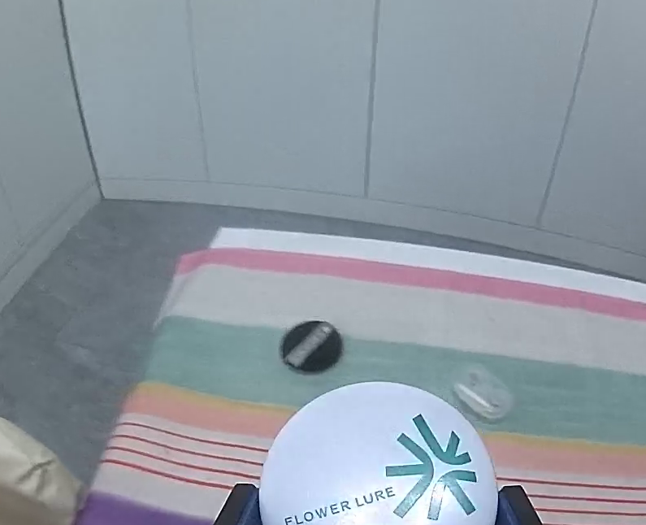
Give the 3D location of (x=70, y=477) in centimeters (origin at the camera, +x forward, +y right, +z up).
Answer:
(32.7, -20.2, -15.4)

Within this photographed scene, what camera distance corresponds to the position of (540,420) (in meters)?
0.38

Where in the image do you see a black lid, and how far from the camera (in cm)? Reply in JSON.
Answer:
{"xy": [311, 347], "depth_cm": 42.7}

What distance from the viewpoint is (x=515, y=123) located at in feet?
3.67

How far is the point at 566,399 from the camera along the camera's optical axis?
1.288 ft

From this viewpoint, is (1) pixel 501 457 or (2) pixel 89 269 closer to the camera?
(1) pixel 501 457

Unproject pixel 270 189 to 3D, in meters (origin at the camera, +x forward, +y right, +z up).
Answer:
(1.434, -0.150, 0.213)

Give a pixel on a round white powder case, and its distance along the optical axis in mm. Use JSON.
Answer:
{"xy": [379, 497], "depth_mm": 100}

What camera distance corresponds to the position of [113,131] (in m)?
1.43

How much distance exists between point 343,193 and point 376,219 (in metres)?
0.12

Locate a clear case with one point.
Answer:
[482, 392]

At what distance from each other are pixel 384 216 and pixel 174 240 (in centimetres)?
59.4

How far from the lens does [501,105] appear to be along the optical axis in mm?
1102

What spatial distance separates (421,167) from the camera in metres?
1.27

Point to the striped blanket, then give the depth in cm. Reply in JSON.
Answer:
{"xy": [582, 302], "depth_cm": 49.3}

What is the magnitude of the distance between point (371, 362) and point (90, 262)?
114.9 cm

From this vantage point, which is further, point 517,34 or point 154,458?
point 517,34

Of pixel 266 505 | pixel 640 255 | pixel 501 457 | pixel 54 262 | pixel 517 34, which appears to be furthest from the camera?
pixel 54 262

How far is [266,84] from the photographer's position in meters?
1.23

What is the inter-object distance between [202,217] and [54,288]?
481mm

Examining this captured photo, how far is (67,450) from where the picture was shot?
86.6cm
